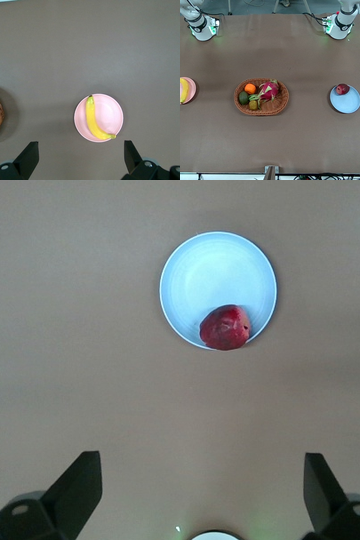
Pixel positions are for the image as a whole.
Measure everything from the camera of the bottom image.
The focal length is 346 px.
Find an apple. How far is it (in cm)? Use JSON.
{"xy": [225, 327], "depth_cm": 55.5}
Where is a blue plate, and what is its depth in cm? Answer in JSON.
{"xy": [212, 273], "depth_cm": 59.4}
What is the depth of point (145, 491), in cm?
69.2
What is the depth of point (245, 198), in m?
0.572
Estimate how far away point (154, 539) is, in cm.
71.4
